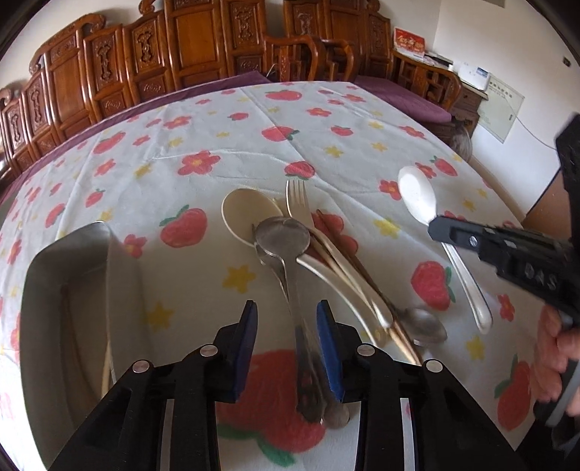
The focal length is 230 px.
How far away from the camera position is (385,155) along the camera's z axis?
0.300 metres

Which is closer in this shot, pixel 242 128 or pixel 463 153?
pixel 242 128

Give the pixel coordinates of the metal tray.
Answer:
(82, 279)

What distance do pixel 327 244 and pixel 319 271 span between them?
0.031 m

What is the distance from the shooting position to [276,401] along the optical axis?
12.2 cm

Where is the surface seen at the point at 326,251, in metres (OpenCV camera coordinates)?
(0.029, 0.012, 0.184)

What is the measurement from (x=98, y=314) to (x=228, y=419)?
14.4 cm

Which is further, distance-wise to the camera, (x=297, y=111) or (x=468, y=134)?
(x=468, y=134)

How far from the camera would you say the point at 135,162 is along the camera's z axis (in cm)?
27.9

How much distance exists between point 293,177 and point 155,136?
0.882 feet

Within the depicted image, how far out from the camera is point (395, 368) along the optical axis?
61 millimetres

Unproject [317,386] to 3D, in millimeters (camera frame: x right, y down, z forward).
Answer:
(18, 97, 126)

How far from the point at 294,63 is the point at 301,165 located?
680 mm

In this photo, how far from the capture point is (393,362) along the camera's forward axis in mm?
64

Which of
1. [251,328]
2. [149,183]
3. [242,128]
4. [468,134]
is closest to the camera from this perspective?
[251,328]

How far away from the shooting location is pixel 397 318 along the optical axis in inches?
6.15

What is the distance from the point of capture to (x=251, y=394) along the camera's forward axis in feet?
0.407

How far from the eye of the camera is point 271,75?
863 millimetres
